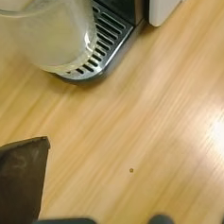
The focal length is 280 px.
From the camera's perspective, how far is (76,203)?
9.72 inches

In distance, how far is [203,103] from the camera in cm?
26.3

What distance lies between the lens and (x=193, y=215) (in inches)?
9.20

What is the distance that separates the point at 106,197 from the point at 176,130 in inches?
3.49

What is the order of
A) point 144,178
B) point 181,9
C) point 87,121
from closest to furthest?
point 144,178
point 87,121
point 181,9

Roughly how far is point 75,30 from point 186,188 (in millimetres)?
157

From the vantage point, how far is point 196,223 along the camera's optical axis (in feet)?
0.760

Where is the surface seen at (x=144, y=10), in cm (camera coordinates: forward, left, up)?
(25.6, -2.9, 8.6)

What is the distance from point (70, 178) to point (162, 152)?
0.283 ft

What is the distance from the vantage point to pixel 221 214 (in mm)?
232

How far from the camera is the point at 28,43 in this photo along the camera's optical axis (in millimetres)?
210

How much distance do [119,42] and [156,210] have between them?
5.99 inches

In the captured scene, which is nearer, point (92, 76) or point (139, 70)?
point (92, 76)

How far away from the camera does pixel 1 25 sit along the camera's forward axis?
0.644ft

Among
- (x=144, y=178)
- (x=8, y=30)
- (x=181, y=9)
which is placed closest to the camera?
(x=8, y=30)

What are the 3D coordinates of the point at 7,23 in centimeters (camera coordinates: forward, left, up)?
(18.9, 6.2, 5.2)

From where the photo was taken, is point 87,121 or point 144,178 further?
point 87,121

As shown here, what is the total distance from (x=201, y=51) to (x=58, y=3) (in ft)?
0.503

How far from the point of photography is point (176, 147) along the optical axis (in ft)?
0.831

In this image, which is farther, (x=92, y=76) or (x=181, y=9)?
(x=181, y=9)

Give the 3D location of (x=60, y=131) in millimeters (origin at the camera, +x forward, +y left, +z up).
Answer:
(267, 47, -19)

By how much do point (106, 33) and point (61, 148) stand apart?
4.33 inches

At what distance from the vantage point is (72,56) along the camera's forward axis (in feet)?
0.773
